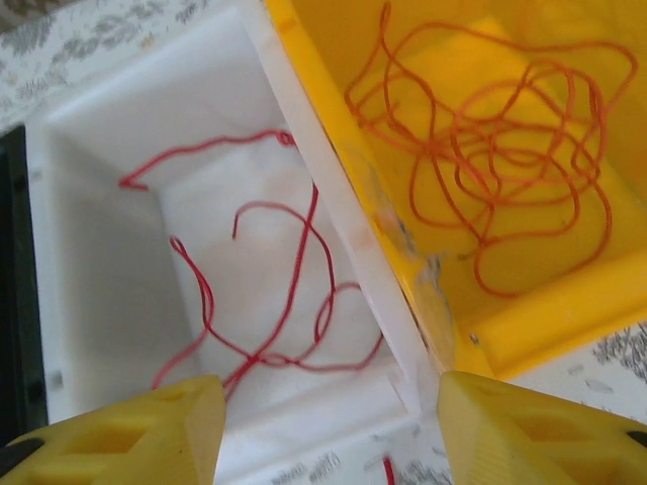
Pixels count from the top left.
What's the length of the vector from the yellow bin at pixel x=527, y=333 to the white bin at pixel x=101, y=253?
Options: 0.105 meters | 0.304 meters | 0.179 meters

0.179 meters

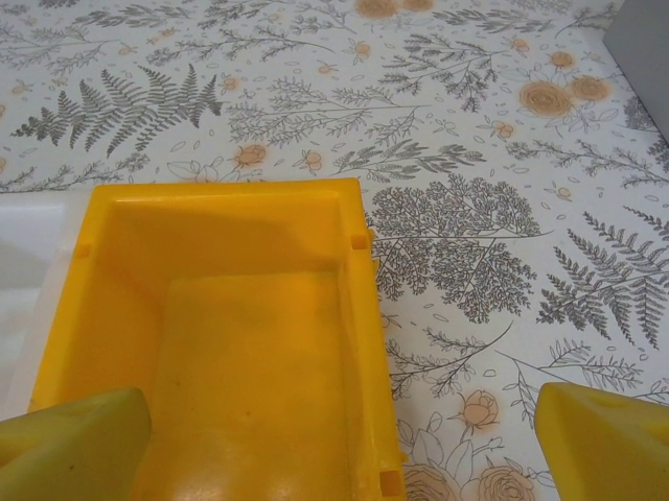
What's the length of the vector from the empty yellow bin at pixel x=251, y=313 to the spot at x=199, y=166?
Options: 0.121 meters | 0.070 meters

0.121 meters

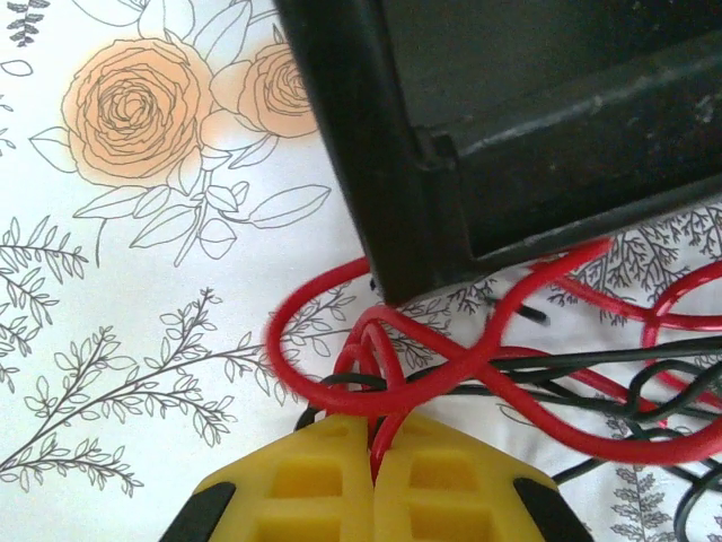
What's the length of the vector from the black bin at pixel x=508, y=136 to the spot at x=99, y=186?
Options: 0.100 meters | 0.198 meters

0.100 meters

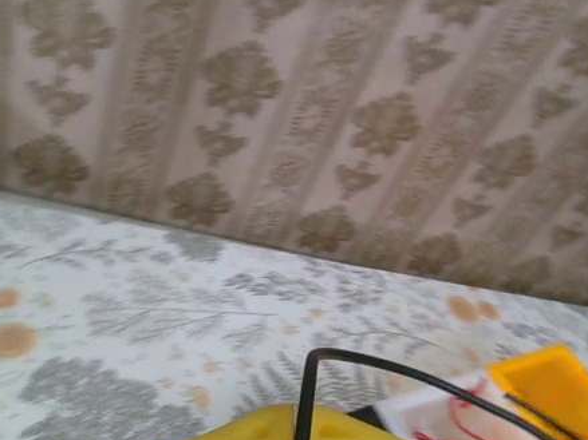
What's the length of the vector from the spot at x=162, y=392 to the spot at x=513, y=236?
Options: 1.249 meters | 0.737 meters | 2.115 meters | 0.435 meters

0.435 meters

